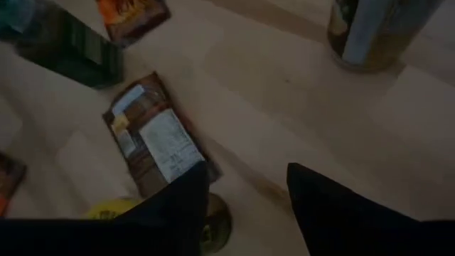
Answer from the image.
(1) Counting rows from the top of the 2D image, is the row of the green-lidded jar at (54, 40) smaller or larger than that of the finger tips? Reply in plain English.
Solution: The row number is smaller for the green-lidded jar at (54, 40).
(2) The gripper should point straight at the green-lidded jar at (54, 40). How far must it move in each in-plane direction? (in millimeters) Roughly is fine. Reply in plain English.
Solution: To point right at the green-lidded jar at (54, 40), I need to shift 151 millimetres to the left and 58 millimetres up.
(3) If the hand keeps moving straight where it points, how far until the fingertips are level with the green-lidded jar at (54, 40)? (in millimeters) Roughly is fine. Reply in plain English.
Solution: Along where the gripper points, the separation between its tips and the green-lidded jar at (54, 40) is 100 millimetres.
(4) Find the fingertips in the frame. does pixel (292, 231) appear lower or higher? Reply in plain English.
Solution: In the frame, pixel (292, 231) appears lower than the fingertips.
